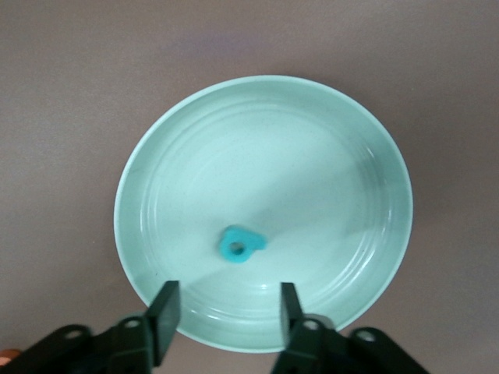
- In the gripper's own coordinates, how far up or down is the green plate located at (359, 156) from its approach axis?
- 7.6 centimeters up
- What is the depth gap between the gripper fingertips and the green plate, along the approach direction only?
- around 5.0 centimeters
- Which way must you shift to be aligned with the green plate: left or right?
- right
